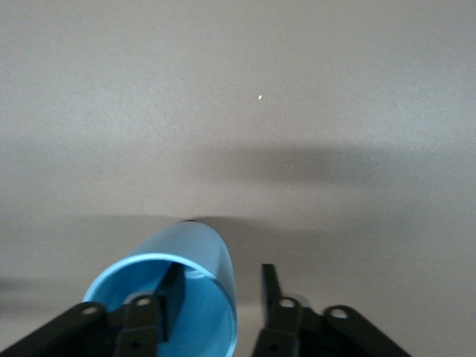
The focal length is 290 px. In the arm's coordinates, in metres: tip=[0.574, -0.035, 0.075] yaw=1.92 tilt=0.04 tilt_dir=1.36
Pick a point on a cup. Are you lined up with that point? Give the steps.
Cup: at (195, 257)
Where the gripper would land: (223, 267)
Offset right in the image ~ -0.013 m
Offset up in the image ~ 0.026 m
Image right, in the arm's axes = (cos(yaw), sin(yaw)) = (cos(1.92), sin(1.92)) = (-0.342, 0.940)
Image up, in the arm's axes = (-sin(yaw), cos(yaw)) = (-0.940, -0.342)
Move = offset right * image right + offset up * image up = -0.013 * (-0.342, 0.940) + 0.026 * (-0.940, -0.342) = (-0.020, -0.021) m
Target = tip + move = (0.574, -0.035) + (-0.020, -0.021) = (0.554, -0.056) m
Length of the move = sqrt((-0.020)**2 + (-0.021)**2) = 0.029 m
Lined up (within 0.02 m)? 0.029 >= 0.02, so no
